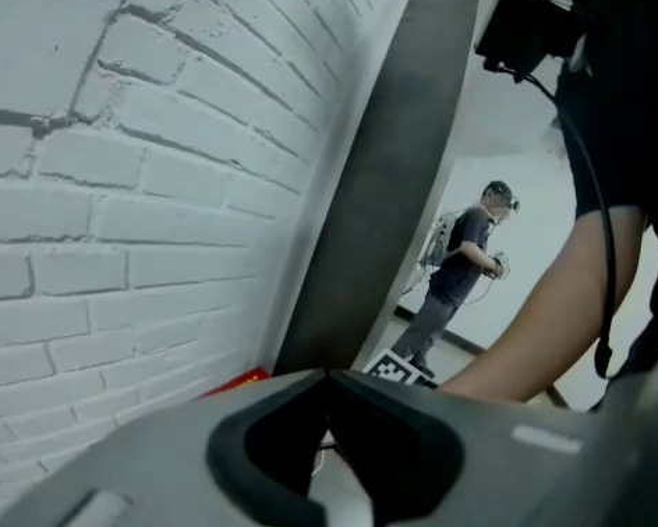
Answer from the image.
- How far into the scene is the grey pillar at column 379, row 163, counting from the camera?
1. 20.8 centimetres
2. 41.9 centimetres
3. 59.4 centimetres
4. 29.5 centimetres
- 2
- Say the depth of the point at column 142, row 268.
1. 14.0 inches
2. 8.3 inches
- 2
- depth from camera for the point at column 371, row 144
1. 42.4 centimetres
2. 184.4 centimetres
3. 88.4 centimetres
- 1
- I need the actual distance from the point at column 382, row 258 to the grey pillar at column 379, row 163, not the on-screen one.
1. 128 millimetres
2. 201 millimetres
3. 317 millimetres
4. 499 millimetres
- 2
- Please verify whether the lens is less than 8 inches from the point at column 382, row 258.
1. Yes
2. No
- 2
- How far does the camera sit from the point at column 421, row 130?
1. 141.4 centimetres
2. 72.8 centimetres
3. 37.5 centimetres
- 3
